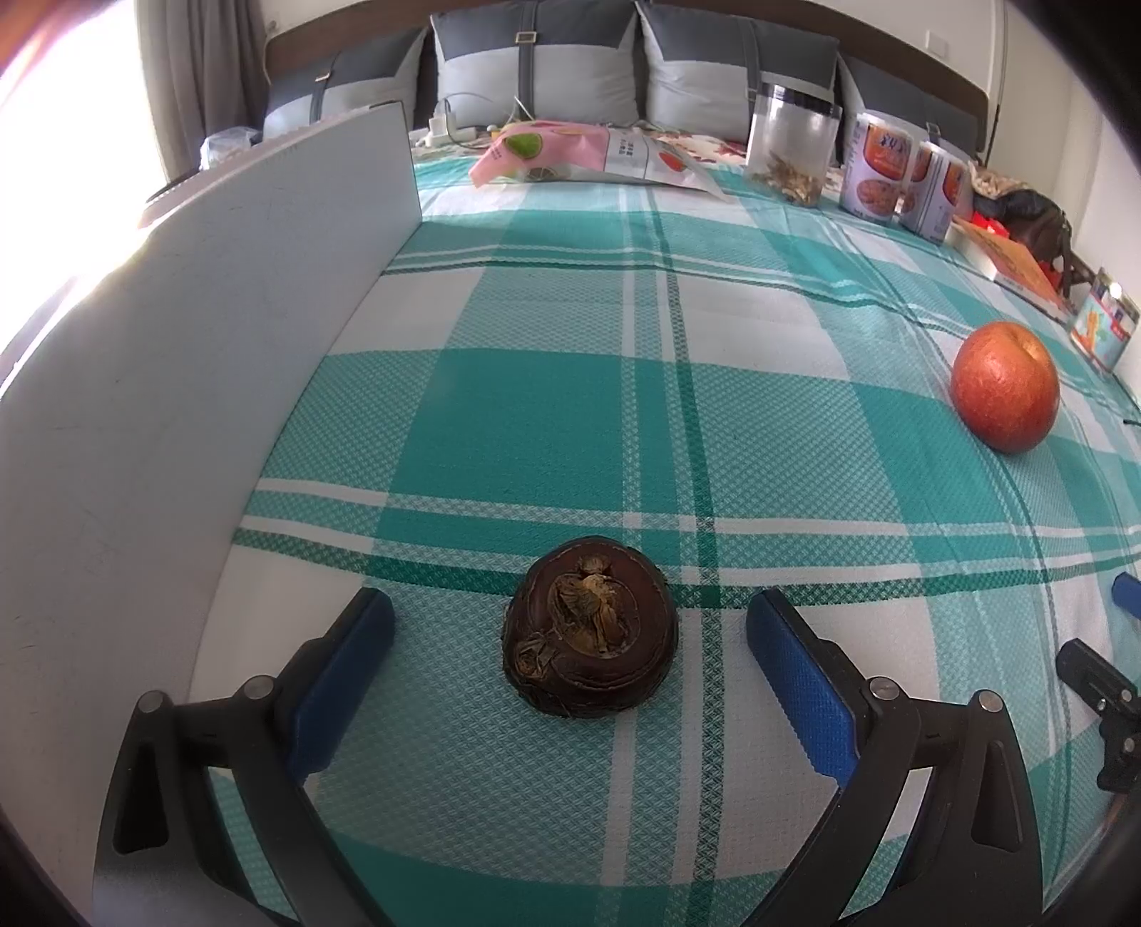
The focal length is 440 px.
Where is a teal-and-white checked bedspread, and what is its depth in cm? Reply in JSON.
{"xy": [691, 378], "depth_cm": 16.0}
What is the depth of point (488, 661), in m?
0.101
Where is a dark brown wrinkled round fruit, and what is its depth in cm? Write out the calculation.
Location: (592, 616)
Endpoints: (503, 626), (677, 626)
Size in pixels = 677 - 503 = 174 px
Real size ≈ 3.8 cm
Depth = focal length · real size / size in pixels = 440 · 3.8 / 174 = 9.6 cm
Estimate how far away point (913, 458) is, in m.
0.135
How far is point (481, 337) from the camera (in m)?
0.177
